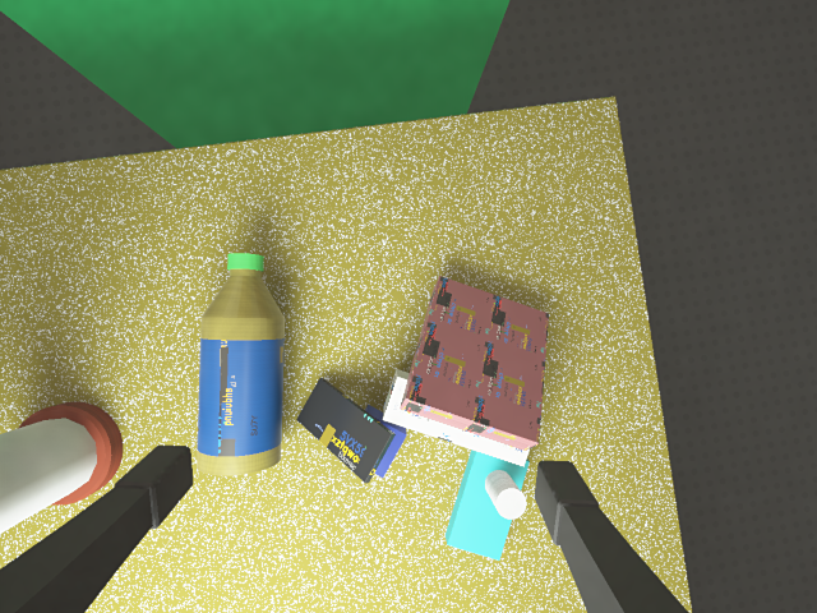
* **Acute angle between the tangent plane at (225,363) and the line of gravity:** 86°
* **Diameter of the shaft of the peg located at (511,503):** 2.6 centimetres
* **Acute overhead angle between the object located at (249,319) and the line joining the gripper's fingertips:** 89°
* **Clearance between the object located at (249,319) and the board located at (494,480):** 17.1 centimetres
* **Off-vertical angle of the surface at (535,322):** 58°
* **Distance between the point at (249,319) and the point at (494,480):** 25.6 centimetres
